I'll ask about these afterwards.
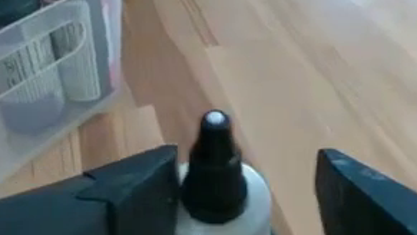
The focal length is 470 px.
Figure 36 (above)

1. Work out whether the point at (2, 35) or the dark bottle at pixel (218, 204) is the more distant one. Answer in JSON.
{"estimate": "point at (2, 35)"}
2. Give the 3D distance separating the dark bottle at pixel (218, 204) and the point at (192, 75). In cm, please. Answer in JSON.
{"estimate_cm": 20.6}
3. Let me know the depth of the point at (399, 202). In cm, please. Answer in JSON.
{"estimate_cm": 7.7}
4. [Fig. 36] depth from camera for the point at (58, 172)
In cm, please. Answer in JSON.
{"estimate_cm": 23.9}
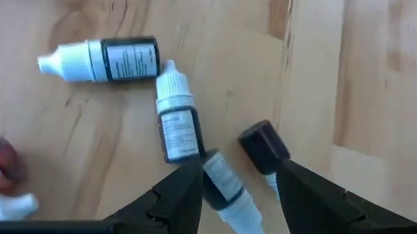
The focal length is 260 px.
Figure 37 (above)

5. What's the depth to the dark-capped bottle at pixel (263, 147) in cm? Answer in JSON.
{"estimate_cm": 12.5}
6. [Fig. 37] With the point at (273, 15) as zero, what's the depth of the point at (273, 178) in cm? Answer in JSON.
{"estimate_cm": -4.2}
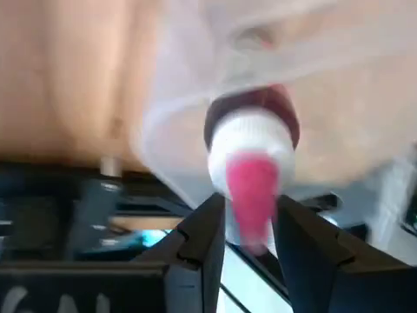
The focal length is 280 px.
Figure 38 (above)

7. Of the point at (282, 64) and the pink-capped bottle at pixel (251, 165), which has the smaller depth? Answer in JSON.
{"estimate": "pink-capped bottle at pixel (251, 165)"}
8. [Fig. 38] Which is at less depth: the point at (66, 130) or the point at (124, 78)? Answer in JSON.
{"estimate": "point at (124, 78)"}
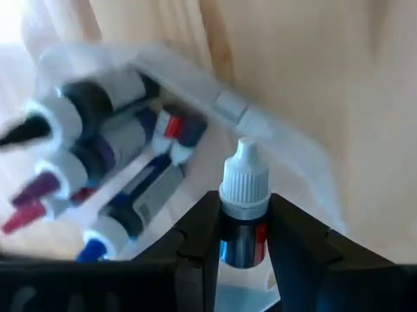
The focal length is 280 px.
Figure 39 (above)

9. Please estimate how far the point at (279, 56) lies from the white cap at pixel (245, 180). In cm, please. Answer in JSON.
{"estimate_cm": 12.5}
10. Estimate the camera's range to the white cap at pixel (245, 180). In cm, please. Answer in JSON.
{"estimate_cm": 8.6}
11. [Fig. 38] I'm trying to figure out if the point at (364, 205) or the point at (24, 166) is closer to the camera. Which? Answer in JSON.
{"estimate": "point at (24, 166)"}
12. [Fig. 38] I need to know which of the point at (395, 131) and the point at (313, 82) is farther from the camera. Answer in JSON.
{"estimate": "point at (395, 131)"}
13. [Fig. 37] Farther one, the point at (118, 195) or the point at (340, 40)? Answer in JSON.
{"estimate": "point at (340, 40)"}
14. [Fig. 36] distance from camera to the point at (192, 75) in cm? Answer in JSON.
{"estimate_cm": 29.7}
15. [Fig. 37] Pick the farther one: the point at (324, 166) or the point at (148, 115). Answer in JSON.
{"estimate": "point at (324, 166)"}
